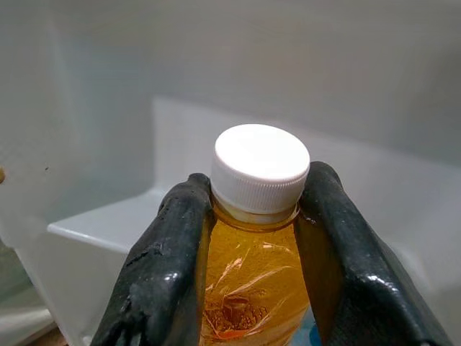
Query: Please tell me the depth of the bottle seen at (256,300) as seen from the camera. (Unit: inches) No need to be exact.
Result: Its depth is about 4 in.
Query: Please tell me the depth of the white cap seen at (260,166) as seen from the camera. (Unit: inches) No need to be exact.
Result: Its depth is about 3 in.
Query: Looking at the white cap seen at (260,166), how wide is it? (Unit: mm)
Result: I'd say 25 mm.
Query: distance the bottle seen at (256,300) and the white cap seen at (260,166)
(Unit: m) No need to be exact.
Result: Close to 0.06 m.
